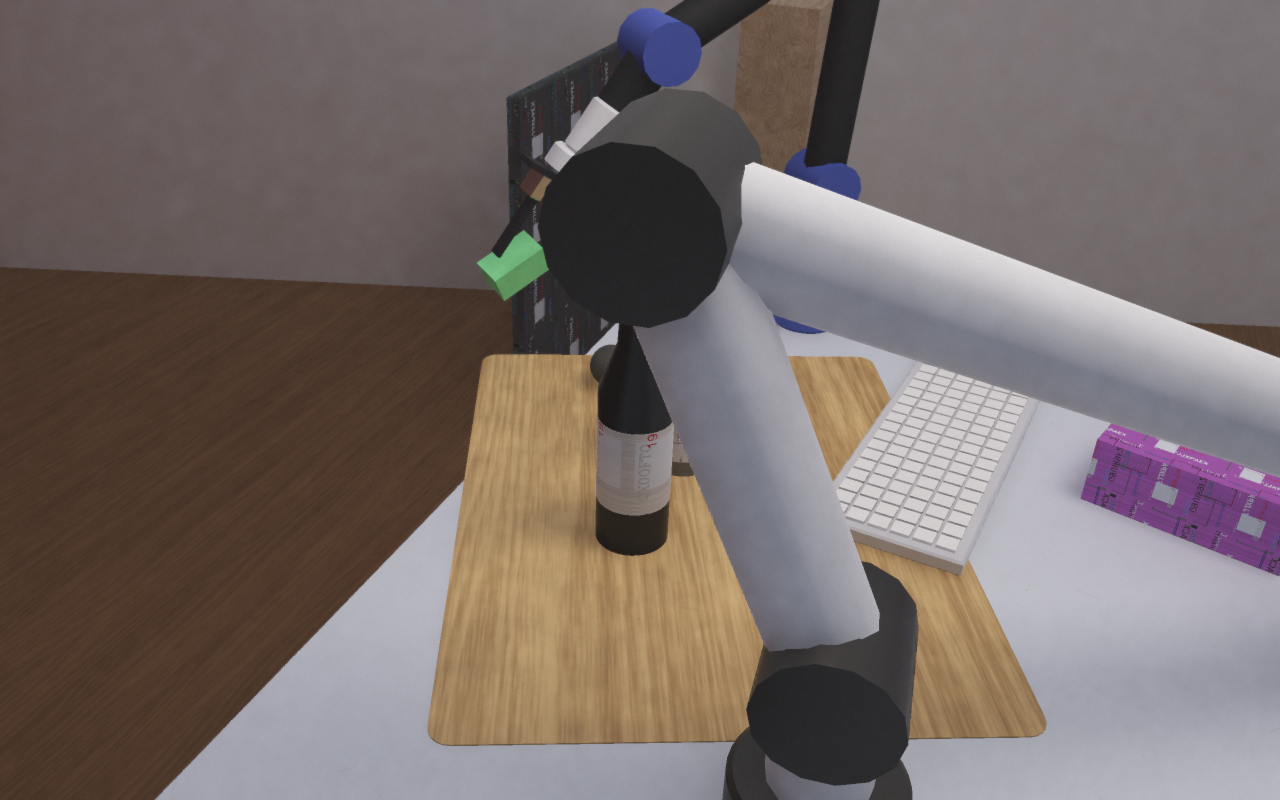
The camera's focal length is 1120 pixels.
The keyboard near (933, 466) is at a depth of 100.2 centimetres.
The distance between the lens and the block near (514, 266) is 109.2 centimetres.
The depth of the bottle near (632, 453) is 85.3 centimetres.
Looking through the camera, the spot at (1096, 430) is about 110.0 centimetres away.
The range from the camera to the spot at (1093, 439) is 108.5 centimetres.
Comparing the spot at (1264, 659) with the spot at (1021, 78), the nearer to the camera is the spot at (1264, 659).
